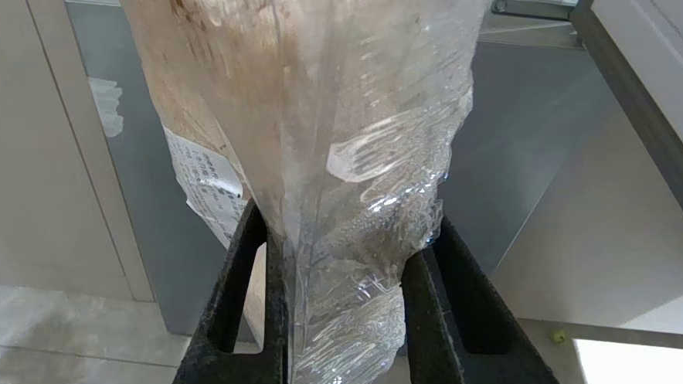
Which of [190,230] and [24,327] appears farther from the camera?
[24,327]

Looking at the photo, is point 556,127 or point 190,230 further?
point 190,230

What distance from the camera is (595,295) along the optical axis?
100.0 cm

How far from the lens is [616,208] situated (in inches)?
32.15

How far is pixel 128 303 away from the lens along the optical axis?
1095 mm

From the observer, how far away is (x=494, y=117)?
61.2 cm

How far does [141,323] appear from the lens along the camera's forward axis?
106.6cm

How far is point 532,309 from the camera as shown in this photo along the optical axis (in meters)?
1.048

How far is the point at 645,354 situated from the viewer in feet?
3.846

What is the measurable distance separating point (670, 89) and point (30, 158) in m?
0.850

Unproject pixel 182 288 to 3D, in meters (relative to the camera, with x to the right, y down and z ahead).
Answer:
(-0.298, 0.179, 0.914)

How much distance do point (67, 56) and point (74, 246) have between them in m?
0.460

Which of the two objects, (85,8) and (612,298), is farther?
(612,298)

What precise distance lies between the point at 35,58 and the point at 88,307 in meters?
0.625

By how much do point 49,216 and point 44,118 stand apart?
248mm

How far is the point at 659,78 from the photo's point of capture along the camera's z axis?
16.21 inches

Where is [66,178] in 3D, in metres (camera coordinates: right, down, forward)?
(-0.469, -0.025, 0.822)
